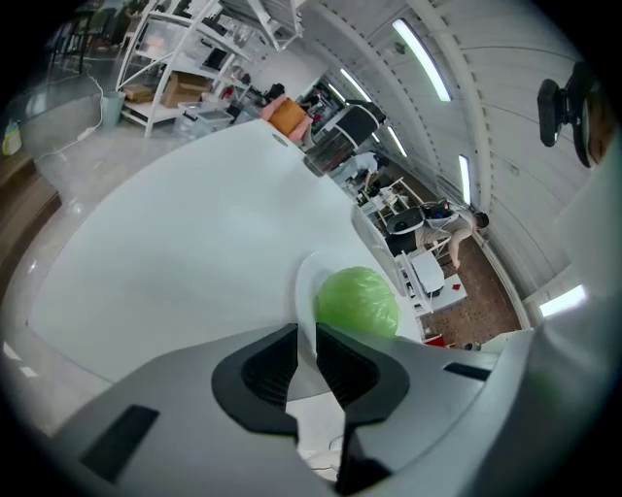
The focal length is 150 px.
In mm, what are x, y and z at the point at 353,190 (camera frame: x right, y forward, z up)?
(1129, 3650, 1561)

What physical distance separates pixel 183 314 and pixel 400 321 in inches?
17.93

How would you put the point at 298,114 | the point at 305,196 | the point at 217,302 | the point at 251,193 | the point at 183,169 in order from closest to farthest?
the point at 217,302 < the point at 183,169 < the point at 251,193 < the point at 305,196 < the point at 298,114

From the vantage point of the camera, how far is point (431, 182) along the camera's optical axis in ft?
12.115

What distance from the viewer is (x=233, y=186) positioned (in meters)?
0.147

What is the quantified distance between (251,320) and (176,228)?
8.7 cm

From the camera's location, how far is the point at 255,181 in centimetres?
18.1

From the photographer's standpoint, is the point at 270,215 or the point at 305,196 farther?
the point at 305,196

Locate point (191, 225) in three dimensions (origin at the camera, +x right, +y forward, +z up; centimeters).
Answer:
(-9.1, 9.4, 1.8)

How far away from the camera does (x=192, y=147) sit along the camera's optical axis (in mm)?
124

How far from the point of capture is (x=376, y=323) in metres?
0.110

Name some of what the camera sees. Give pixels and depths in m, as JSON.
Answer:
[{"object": "dish", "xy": [304, 277], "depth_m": 0.159}, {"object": "cabbage", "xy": [358, 300], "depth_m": 0.119}]

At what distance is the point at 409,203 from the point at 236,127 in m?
5.167

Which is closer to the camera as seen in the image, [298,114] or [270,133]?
[270,133]

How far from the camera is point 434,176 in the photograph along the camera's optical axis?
332.2 centimetres

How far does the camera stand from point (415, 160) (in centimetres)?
409.1

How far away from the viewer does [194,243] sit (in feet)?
0.299

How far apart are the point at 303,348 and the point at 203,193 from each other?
0.166 m
